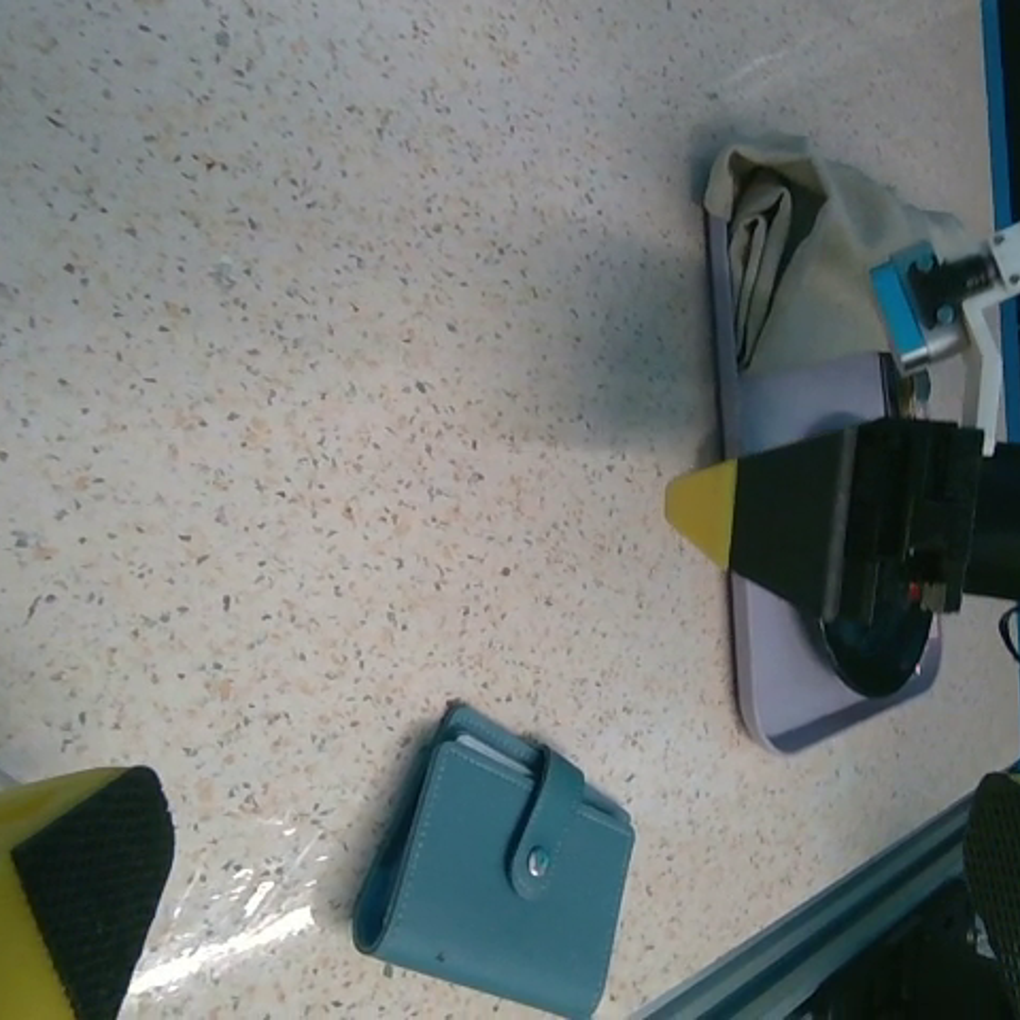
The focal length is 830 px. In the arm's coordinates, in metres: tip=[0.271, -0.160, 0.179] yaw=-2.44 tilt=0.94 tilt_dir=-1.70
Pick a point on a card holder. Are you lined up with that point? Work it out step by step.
Card holder: pixel (502, 861)
Spot straight below the gripper: (107, 684)
Gap right in the picture ≈ 0.120 m
Gap up in the picture ≈ -0.066 m
Picture right, in the arm's axes = (cos(yaw), sin(yaw)) = (cos(-2.44), sin(-2.44)) = (-0.764, -0.645)
Picture up, in the arm's axes = (-sin(yaw), cos(yaw)) = (0.645, -0.764)
Move = gap right × picture right + gap up × picture up = 0.120 × (-0.764, -0.645) + (-0.066) × (0.645, -0.764) = (-0.134, -0.027) m
Goal = tip + move = (0.271, -0.160) + (-0.134, -0.027) = (0.137, -0.187) m
Length of the move = √((-0.134)² + (-0.027)²) = 0.137 m
Lined up (within 0.02 m)? 0.137 ≥ 0.02, so no
